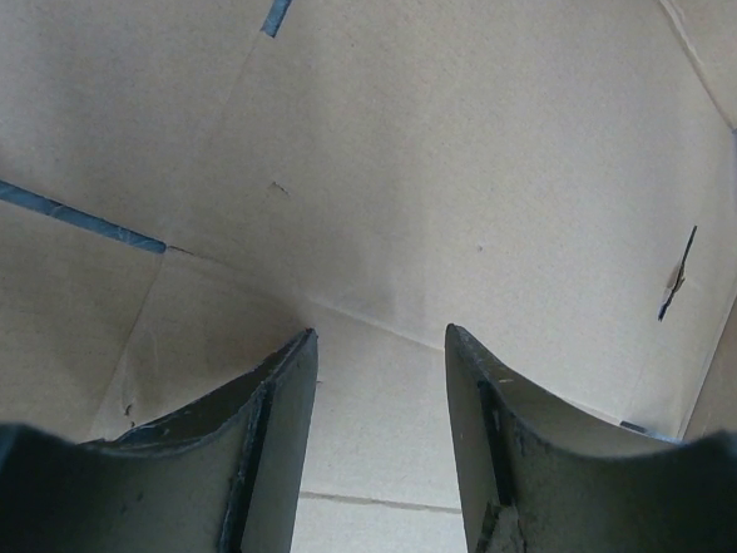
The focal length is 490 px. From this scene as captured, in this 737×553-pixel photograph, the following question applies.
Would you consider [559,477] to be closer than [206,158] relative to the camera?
Yes

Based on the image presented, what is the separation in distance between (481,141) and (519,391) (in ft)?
0.35

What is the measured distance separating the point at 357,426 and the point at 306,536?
0.04 metres

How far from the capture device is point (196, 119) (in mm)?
122

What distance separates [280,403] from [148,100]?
0.08 meters

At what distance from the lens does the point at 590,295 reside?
0.23 meters

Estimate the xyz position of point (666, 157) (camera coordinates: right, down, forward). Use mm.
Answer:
(152, -61, 244)

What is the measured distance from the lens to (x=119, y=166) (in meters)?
0.12

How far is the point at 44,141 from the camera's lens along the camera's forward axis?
106mm

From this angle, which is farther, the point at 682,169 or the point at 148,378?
the point at 682,169

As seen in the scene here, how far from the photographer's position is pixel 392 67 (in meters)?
0.15

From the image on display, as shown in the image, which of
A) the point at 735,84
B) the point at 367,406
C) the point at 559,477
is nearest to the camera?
the point at 559,477

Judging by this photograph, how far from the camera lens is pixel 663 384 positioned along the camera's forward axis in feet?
0.95

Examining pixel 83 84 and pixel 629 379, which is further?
pixel 629 379

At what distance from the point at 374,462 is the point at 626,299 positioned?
6.25 inches

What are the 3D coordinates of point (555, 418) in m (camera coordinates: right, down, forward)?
(0.032, 0.024, 0.083)

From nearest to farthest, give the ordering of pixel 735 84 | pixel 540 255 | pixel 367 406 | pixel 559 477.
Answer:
pixel 559 477 → pixel 367 406 → pixel 540 255 → pixel 735 84

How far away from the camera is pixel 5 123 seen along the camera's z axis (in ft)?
0.34

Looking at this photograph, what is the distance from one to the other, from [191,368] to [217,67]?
3.06 inches

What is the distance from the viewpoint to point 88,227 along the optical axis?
114mm

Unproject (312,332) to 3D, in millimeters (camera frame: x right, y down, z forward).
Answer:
(-16, 17, 146)

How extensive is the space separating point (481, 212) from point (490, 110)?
0.04 m

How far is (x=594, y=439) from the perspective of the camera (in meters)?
0.07
